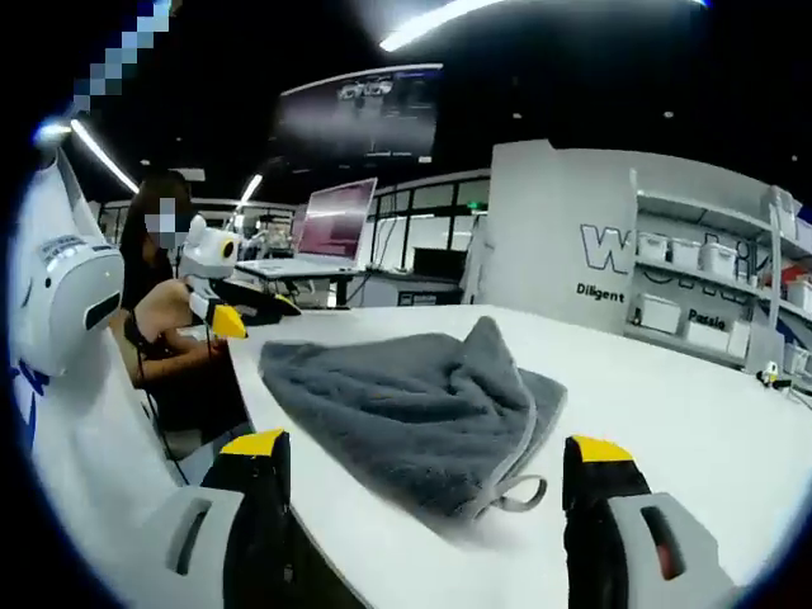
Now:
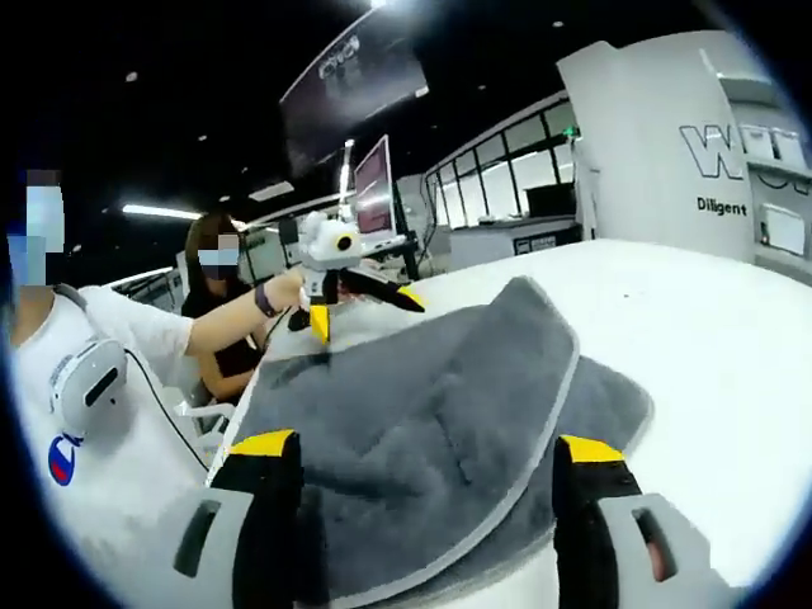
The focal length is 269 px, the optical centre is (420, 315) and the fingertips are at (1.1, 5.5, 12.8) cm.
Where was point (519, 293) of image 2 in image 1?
[488, 327]
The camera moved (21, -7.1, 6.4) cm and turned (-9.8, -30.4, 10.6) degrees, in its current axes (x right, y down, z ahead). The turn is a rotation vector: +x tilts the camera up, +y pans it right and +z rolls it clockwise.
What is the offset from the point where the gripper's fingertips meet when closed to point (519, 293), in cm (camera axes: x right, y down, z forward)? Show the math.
Match in image 1: (488, 327)
Lens distortion: small
With the camera's turn undone = (488, 327) rotated by (9.8, 30.4, -10.6) degrees = (684, 241)
Parallax in x = 684 − 519 = 165 px
Pixels from centre = 684 − 420 = 264 px
Depth = (focal length × move right − pixels from centre × move ahead) ÷ parallax = (269 × 21 − 264 × 6.4) ÷ 165 = (5649 − 1689.6) ÷ 165 = 3959.4 ÷ 165 = 24.0 cm
Right of the camera ≈ 9.3 cm
Down from the camera ≈ -2.0 cm
Offset = (right, down, depth) − fingertips = (9.3, -2.0, 24.0) − (1.1, 5.5, 12.8) = (8.2, -7.5, 11.2) cm
Between the fingers? no
